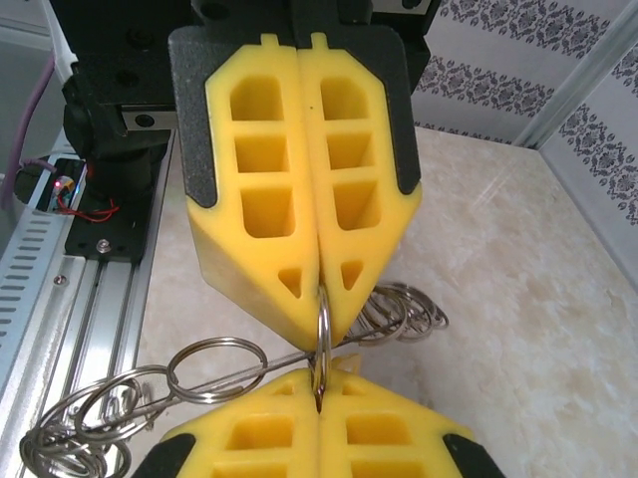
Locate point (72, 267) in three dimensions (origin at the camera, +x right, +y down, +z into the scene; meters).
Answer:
(-0.234, 0.023, 0.369)

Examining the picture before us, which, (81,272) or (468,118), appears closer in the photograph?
(81,272)

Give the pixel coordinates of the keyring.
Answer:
(214, 371)

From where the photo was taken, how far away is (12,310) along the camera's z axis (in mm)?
331

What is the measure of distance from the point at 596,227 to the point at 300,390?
0.816 meters

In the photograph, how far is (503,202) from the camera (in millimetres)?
657

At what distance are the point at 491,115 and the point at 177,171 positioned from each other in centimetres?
65.7

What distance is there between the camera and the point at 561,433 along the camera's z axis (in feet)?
1.361

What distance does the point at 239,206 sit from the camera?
7.8cm

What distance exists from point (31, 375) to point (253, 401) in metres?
0.324

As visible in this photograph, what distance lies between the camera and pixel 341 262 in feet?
0.269

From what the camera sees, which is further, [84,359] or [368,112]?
[84,359]

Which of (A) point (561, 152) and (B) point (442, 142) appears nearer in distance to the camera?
(B) point (442, 142)

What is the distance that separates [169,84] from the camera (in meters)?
0.113

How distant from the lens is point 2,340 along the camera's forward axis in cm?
31.5

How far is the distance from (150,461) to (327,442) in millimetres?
27

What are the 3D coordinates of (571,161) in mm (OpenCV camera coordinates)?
(512, -165, 787)

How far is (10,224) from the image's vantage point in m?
0.377
